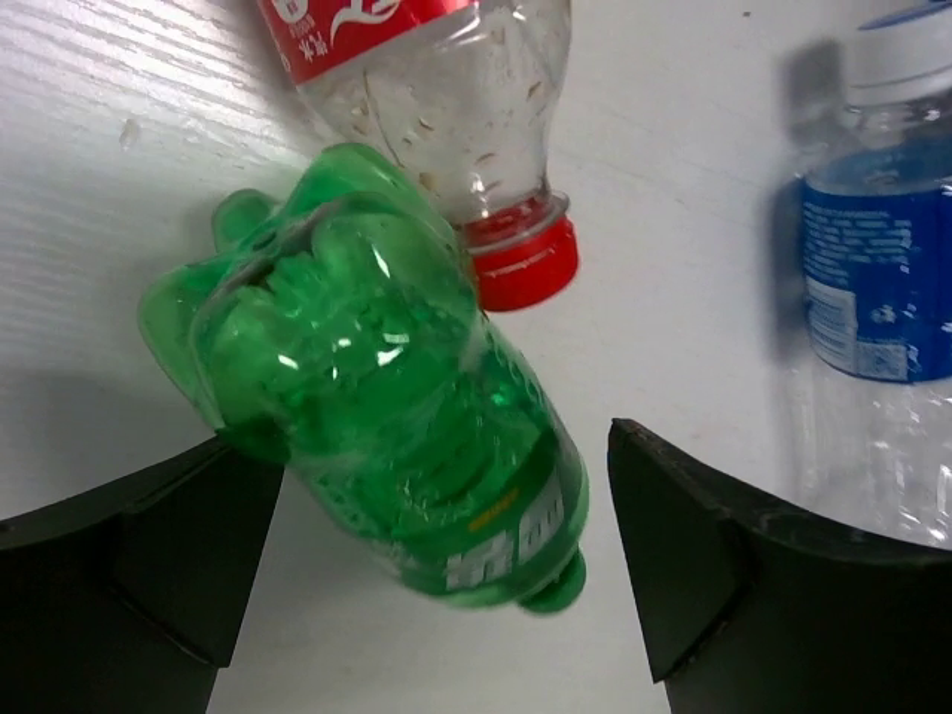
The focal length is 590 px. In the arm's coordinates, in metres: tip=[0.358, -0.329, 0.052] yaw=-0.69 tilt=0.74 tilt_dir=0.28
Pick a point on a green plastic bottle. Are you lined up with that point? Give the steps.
Green plastic bottle: pixel (388, 403)
Where the gripper would land if lowered straight down: (443, 428)
Error right in the picture ~ -0.028 m
Error up in the picture ~ 0.024 m
Picture right, in the arm's axes = (cos(yaw), sin(yaw)) = (cos(-0.69), sin(-0.69)) = (0.771, -0.637)
Picture up, in the arm's axes = (-sin(yaw), cos(yaw)) = (0.637, 0.771)
Move = error right * picture right + error up * picture up = -0.028 * (0.771, -0.637) + 0.024 * (0.637, 0.771) = (-0.006, 0.036) m
New position = tip + move = (0.358, -0.329) + (-0.006, 0.036) = (0.352, -0.293) m
Length of the move = sqrt((-0.006)**2 + 0.036**2) = 0.036 m
Lined up (within 0.02 m)? 0.036 >= 0.02, so no
